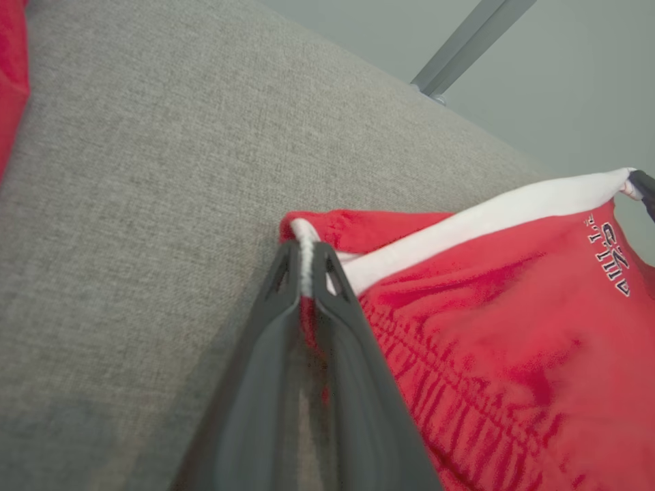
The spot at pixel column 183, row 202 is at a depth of 10.0 cm.
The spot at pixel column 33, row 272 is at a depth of 7.2 cm.
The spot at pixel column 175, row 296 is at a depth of 8.7 cm.
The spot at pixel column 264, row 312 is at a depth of 7.4 cm.
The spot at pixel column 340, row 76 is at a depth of 19.2 cm.
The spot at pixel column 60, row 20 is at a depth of 10.6 cm.
